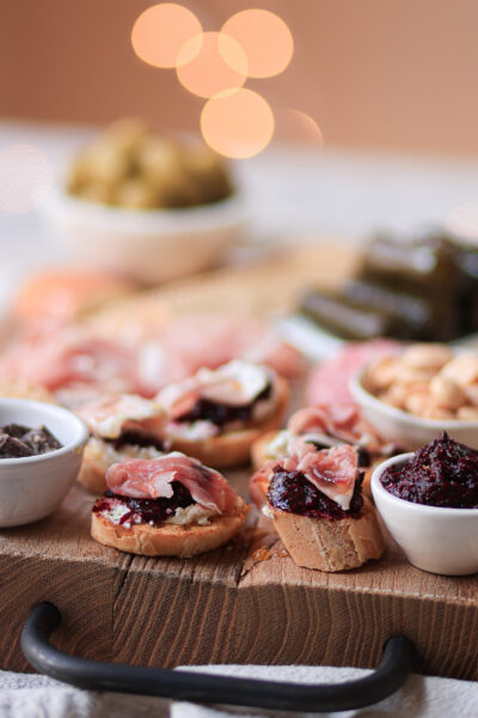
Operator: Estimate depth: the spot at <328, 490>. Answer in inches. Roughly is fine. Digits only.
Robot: 20
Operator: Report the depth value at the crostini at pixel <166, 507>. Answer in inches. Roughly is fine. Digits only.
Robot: 20
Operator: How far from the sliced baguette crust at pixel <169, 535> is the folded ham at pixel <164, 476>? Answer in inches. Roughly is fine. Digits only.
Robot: 1
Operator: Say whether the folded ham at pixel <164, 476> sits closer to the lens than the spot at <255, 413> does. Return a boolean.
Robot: True
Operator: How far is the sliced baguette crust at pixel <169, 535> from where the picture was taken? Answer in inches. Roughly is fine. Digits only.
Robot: 20
